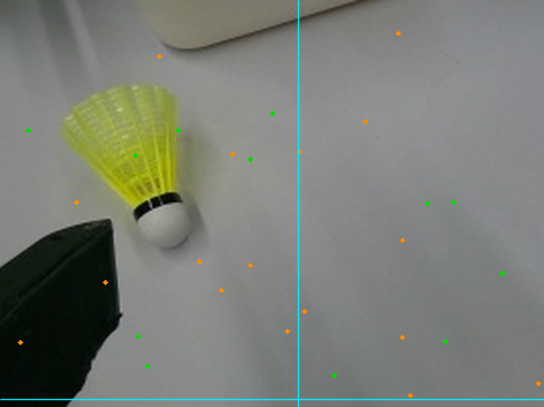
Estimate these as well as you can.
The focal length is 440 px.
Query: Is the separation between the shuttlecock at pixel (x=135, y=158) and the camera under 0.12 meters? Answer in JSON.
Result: {"result": false}
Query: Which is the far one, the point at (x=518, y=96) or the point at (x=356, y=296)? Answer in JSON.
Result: {"result": "point at (x=518, y=96)"}
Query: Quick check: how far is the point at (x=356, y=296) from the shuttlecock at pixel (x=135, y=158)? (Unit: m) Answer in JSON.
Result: {"result_m": 0.133}
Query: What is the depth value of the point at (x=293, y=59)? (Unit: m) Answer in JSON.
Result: {"result_m": 0.319}
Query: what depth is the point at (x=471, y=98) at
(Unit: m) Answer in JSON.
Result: {"result_m": 0.292}
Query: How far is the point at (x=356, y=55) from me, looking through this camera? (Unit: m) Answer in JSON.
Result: {"result_m": 0.318}
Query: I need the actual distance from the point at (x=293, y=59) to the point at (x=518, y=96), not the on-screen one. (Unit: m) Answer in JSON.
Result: {"result_m": 0.157}
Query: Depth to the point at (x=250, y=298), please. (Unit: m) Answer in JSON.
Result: {"result_m": 0.226}
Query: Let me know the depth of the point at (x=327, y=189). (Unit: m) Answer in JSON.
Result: {"result_m": 0.258}
